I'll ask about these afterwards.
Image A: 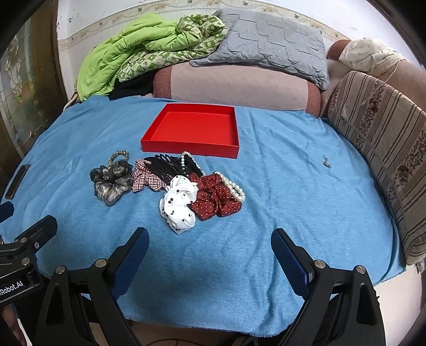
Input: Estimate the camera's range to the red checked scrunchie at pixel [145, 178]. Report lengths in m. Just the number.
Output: 0.291
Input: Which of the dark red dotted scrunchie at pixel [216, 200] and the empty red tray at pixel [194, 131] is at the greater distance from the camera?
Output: empty red tray
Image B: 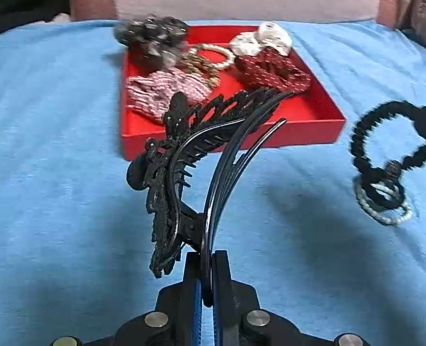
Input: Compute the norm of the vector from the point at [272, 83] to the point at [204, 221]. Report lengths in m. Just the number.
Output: 0.264
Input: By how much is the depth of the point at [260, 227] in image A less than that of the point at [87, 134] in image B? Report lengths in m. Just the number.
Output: 0.043
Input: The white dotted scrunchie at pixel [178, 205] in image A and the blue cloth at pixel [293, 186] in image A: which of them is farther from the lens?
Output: blue cloth
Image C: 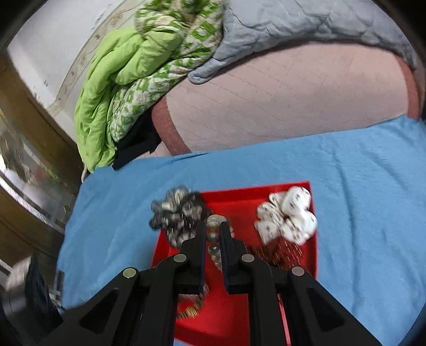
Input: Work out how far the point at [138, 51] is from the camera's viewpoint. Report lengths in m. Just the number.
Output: 0.290
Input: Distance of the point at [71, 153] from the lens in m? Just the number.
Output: 0.820
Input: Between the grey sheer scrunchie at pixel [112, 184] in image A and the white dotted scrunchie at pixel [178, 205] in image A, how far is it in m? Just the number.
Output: 0.154
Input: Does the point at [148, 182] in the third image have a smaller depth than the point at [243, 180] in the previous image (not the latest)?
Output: No.
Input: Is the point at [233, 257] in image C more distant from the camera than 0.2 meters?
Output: No.
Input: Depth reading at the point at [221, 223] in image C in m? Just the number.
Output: 0.119
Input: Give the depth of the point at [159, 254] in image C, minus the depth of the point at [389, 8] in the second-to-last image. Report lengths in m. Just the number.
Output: -0.348
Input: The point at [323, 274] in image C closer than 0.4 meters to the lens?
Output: Yes.
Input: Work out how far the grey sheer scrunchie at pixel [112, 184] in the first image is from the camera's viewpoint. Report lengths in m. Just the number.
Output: 0.267
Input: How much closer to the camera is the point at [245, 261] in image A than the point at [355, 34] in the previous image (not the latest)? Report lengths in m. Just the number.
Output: 0.332
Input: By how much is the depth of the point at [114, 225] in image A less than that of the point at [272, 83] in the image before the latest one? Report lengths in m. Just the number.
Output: 0.092
